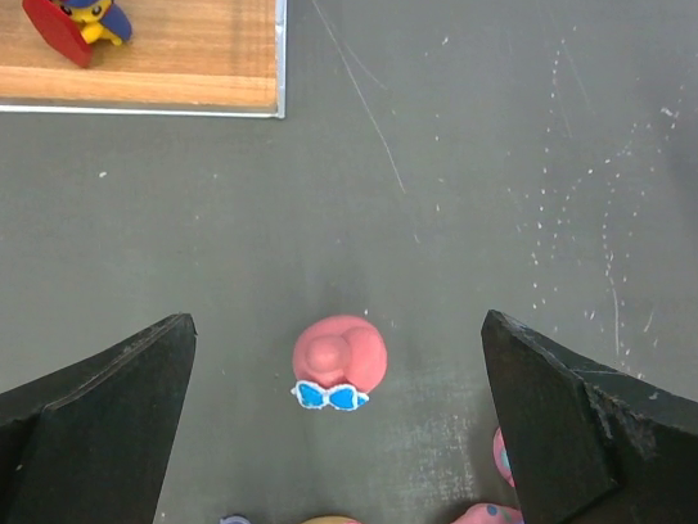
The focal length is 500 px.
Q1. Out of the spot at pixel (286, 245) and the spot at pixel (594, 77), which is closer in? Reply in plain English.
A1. The spot at pixel (286, 245).

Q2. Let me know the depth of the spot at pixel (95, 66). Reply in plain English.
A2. Estimated at 28.7 centimetres.

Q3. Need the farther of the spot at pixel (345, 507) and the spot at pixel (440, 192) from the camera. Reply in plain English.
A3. Farther: the spot at pixel (440, 192)

